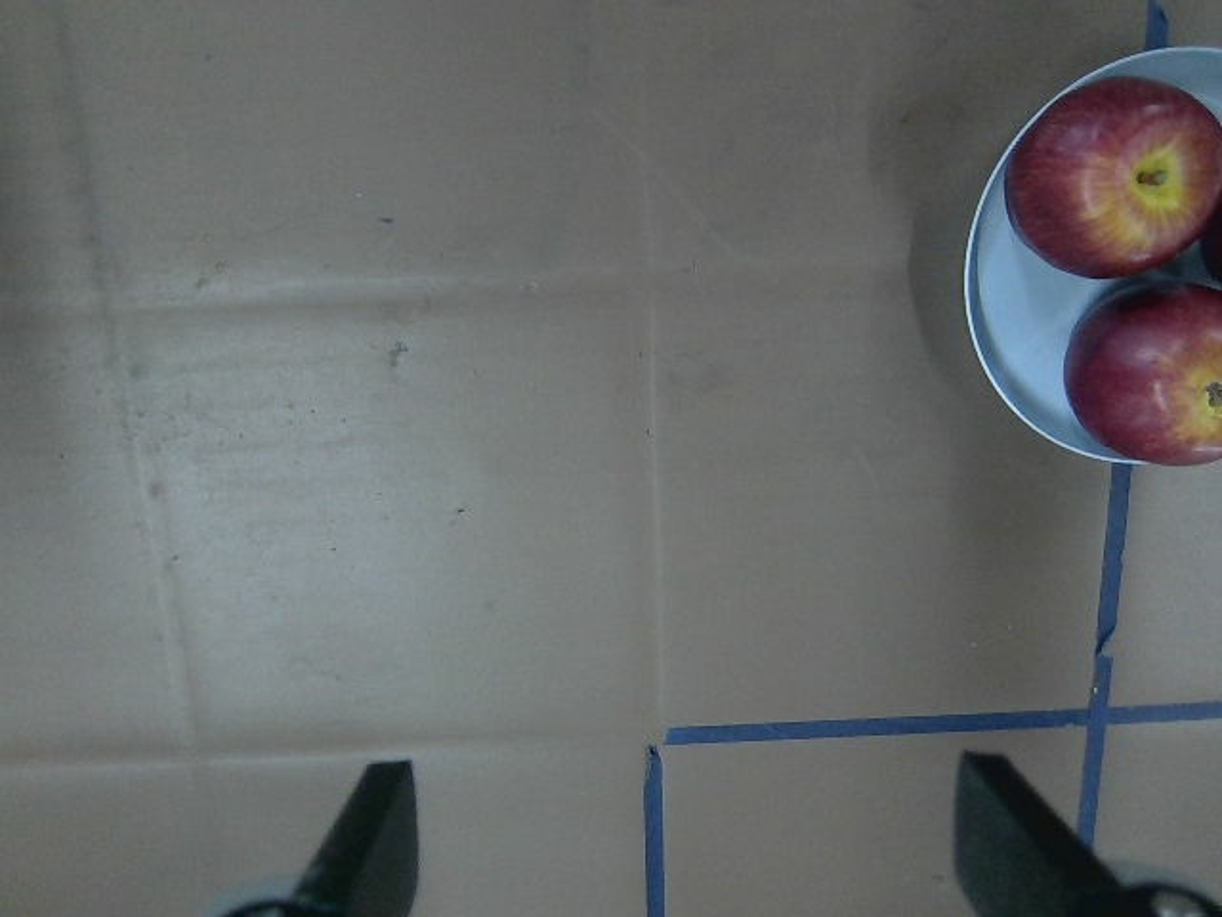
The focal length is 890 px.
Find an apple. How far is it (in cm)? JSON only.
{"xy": [1114, 176], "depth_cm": 33.3}
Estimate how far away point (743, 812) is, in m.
0.474
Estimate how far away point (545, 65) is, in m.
0.387
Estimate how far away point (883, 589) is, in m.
0.445
